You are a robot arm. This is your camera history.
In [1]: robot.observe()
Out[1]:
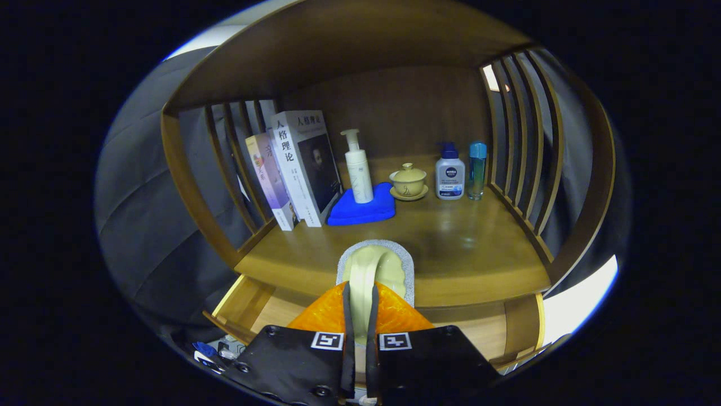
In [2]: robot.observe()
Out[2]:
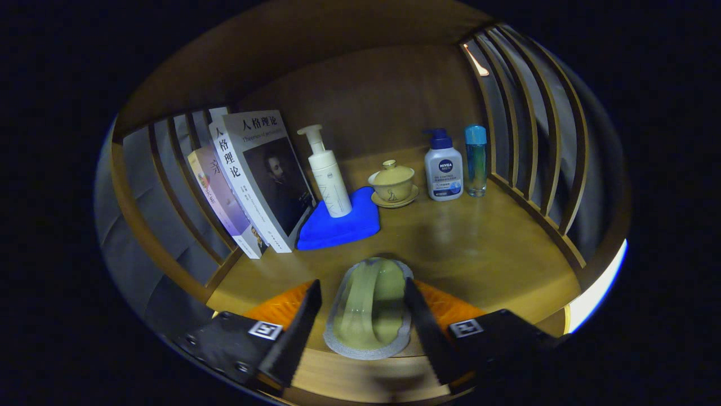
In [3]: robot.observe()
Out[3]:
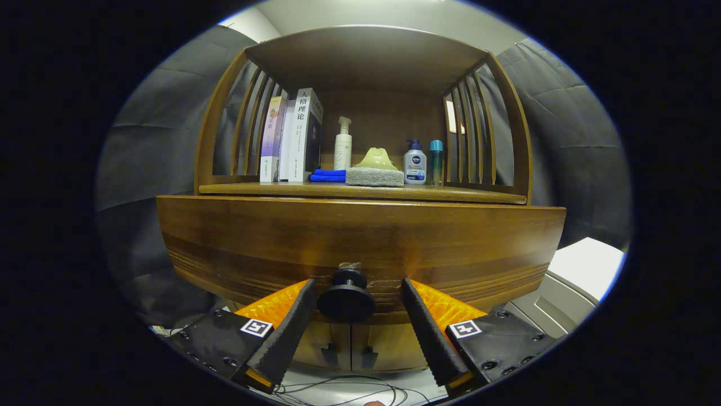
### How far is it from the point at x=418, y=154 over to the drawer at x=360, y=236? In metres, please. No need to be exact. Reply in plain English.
Straight-line distance, the point at x=418, y=154 to the drawer at x=360, y=236: 0.40 m.

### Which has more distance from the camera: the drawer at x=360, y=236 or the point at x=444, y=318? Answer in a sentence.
Of the point at x=444, y=318 and the drawer at x=360, y=236, the one farther from the camera is the drawer at x=360, y=236.

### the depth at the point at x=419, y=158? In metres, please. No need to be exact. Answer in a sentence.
From the lens, the point at x=419, y=158 is about 0.46 m away.

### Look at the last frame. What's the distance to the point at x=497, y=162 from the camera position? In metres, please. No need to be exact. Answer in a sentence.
The distance from the camera to the point at x=497, y=162 is 0.30 m.

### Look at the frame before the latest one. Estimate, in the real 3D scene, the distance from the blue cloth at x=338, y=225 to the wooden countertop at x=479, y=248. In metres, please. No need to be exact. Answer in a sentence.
The segment joining the blue cloth at x=338, y=225 and the wooden countertop at x=479, y=248 has a length of 0.20 m.

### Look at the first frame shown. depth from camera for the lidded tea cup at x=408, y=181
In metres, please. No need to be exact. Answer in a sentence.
Relative to the camera, the lidded tea cup at x=408, y=181 sits at a depth of 0.36 m.

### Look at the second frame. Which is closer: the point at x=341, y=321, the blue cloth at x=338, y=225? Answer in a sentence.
Between the blue cloth at x=338, y=225 and the point at x=341, y=321, the nearer to the camera turns out to be the point at x=341, y=321.

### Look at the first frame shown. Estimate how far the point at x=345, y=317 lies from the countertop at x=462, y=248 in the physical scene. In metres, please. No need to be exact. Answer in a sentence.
Measured point to point, the countertop at x=462, y=248 and the point at x=345, y=317 are 0.23 m apart.

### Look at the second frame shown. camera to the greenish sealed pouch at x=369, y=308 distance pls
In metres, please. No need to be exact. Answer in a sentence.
The distance between the lens and the greenish sealed pouch at x=369, y=308 is 0.11 m.

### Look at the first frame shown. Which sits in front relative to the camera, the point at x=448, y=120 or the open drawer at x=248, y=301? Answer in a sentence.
When the point at x=448, y=120 and the open drawer at x=248, y=301 are compared by distance to the camera, the closer is the open drawer at x=248, y=301.

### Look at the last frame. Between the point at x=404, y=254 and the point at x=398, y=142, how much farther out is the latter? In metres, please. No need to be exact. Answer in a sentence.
The point at x=398, y=142 is more remote from the camera than the point at x=404, y=254 by 0.39 m.

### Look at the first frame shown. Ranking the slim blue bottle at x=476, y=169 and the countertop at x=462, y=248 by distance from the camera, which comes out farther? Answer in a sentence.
Of the slim blue bottle at x=476, y=169 and the countertop at x=462, y=248, the more remote from the camera is the slim blue bottle.

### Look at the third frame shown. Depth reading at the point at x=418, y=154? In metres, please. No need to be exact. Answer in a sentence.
Relative to the camera, the point at x=418, y=154 sits at a depth of 0.45 m.

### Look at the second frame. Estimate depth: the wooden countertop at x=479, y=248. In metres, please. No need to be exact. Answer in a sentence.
The z-distance from the camera to the wooden countertop at x=479, y=248 is 0.19 m.

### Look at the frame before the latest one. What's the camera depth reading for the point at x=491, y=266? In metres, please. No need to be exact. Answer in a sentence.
Measured from the camera, the point at x=491, y=266 is 0.16 m away.

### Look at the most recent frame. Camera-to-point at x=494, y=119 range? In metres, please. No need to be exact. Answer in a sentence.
Measured from the camera, the point at x=494, y=119 is 0.28 m away.

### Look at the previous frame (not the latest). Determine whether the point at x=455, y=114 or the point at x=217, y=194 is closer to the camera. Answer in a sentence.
From the camera's viewpoint, the closer of the point at x=455, y=114 and the point at x=217, y=194 is the point at x=217, y=194.

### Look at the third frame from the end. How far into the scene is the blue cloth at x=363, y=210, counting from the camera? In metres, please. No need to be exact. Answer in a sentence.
As far as I can tell, the blue cloth at x=363, y=210 is 0.36 m from the camera.

